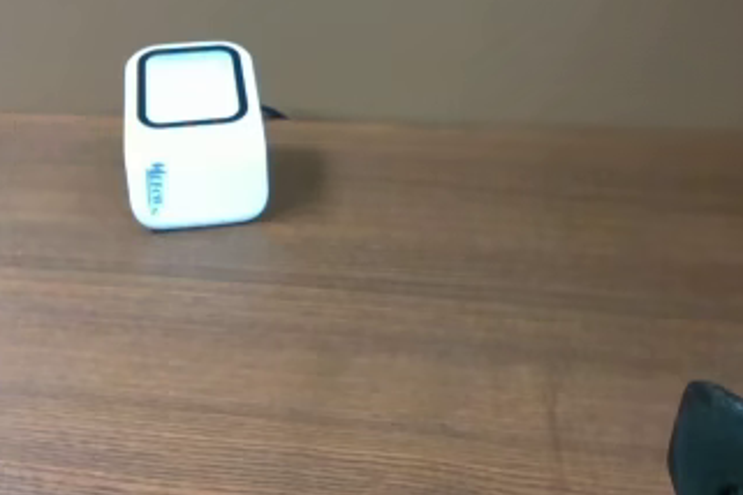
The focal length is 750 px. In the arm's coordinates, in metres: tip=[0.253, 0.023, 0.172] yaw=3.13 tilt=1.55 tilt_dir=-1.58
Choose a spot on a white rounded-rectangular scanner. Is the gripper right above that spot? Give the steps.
White rounded-rectangular scanner: pixel (190, 123)
Where the gripper would land: below the picture
Error right in the picture ≈ -0.081 m
Error up in the picture ≈ 0.373 m
Picture right, in the arm's axes = (cos(yaw), sin(yaw)) = (cos(3.13), sin(3.13)) = (-1.000, 0.012)
Picture up, in the arm's axes = (-sin(yaw), cos(yaw)) = (-0.012, -1.000)
Move = error right * picture right + error up * picture up = -0.081 * (-1.000, 0.012) + 0.373 * (-0.012, -1.000) = (0.077, -0.374) m
Goal = tip + move = (0.253, 0.023) + (0.077, -0.374) = (0.330, -0.351) m
Distance to move = sqrt(0.077^2 + (-0.374)^2) = 0.382 m
Lined up (within 0.02 m)? 0.382 >= 0.02, so no
